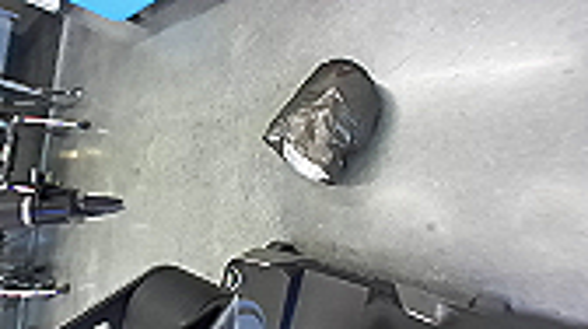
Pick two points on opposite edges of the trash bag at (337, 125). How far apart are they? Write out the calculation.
True span: about 22.8 cm
Opposite edges: (297, 95), (361, 143)
Span in pixels = sqrt((361 - 297)^2 + (143 - 95)^2) = 80 px
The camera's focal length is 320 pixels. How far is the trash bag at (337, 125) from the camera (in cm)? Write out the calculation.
Depth = focal length * true span / span in pixels = 320 * 22.8 / 80 = 91.2 cm
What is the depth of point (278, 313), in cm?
73.9
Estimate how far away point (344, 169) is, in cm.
99.2
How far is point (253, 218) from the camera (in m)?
1.199
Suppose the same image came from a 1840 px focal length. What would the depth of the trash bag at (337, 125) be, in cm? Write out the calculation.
Depth = focal length * true span / span in pixels = 1840 * 22.8 / 80 = 524.4 cm
